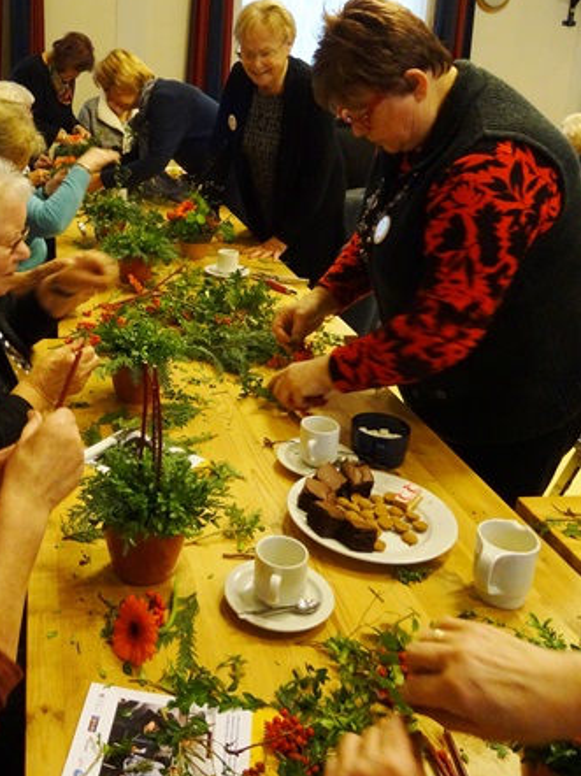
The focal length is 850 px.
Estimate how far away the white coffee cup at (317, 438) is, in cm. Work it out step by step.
Endpoints: (318, 415), (318, 468)
Physical span ≈ 10.3 cm
Span in the image = 468 − 415 = 53 px
Depth = focal length × physical span ÷ span in the image = 850 × 10.3 ÷ 53 = 165.2 cm
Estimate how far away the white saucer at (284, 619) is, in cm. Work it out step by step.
Endpoints: (223, 592), (335, 605)
Physical span ≈ 16.7 cm
Span in the image = √((335 − 223)² + (605 − 592)²) = 113 px
Depth = focal length × physical span ÷ span in the image = 850 × 16.7 ÷ 113 = 125.6 cm
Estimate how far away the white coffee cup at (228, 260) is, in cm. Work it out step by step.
Endpoints: (226, 247), (226, 277)
Physical span ≈ 9.9 cm
Span in the image = 277 − 247 = 30 px
Depth = focal length × physical span ÷ span in the image = 850 × 9.9 ÷ 30 = 280.5 cm
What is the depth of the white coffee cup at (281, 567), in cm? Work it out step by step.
Endpoints: (281, 534), (281, 607)
Physical span ≈ 10.5 cm
Span in the image = 607 − 534 = 73 px
Depth = focal length × physical span ÷ span in the image = 850 × 10.5 ÷ 73 = 122.3 cm
